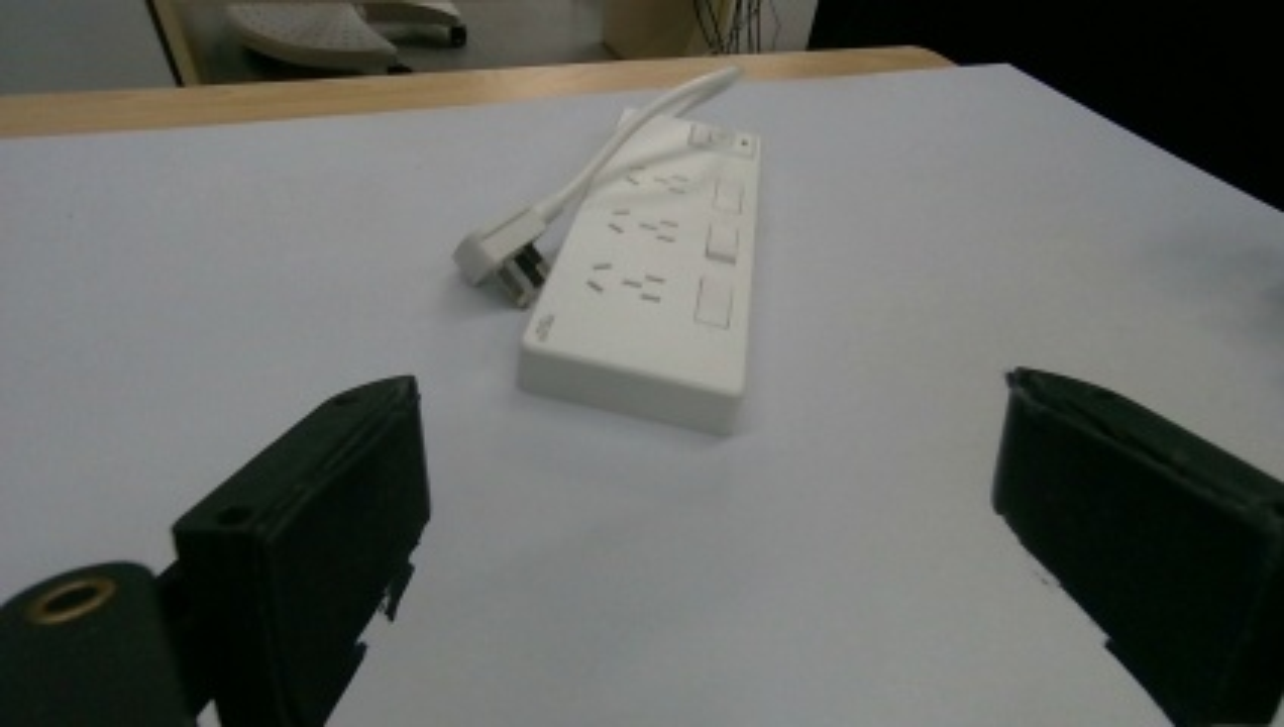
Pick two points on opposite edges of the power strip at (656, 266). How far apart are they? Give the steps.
Actual size ≈ 8.5 cm
Edge pixels: (561, 246), (750, 287)
Size in pixels = √((750 - 561)² + (287 - 246)²) = 193 px
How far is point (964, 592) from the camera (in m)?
0.23
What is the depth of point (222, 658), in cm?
6.2
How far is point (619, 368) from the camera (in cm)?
24.4
